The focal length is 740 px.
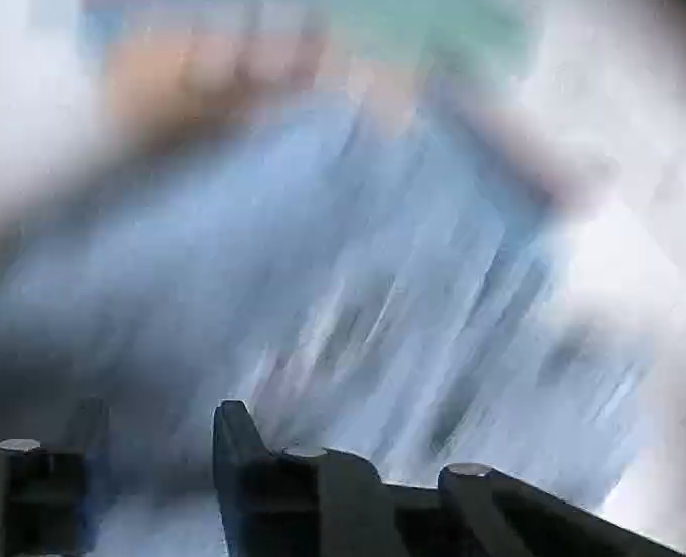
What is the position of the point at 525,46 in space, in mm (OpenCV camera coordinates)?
(131, -154, 493)

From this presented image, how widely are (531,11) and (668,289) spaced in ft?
0.881

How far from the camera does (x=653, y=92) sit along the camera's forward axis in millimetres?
558

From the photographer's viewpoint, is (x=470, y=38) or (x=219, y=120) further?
(x=470, y=38)

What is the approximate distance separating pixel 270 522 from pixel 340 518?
2.0 centimetres

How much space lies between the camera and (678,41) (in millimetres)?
704

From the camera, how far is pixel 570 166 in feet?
1.343

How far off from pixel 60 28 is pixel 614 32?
0.495 m

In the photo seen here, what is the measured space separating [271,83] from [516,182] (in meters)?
0.132

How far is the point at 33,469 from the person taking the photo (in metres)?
0.092

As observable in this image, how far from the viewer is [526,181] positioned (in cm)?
37.8

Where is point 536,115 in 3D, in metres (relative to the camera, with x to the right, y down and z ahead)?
(0.118, -0.093, 0.433)

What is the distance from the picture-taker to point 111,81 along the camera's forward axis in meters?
0.294

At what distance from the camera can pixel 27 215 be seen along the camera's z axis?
235mm

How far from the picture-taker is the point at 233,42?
1.141ft

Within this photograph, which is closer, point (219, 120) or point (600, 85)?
point (219, 120)

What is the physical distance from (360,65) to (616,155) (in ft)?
0.592

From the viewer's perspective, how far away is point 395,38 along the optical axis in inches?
16.42

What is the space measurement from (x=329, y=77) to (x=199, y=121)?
8.7cm

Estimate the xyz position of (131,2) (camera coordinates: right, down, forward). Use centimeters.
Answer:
(-9.8, -13.4, 33.7)
